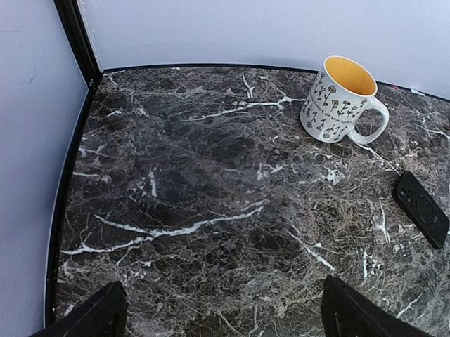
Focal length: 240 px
Rotating the image by a half turn, which half holds the phone case at (411, 196), left or right?
Left.

Which vertical rule-of-thirds line is the mug at (342, 91) farther from: left or right?
Left.

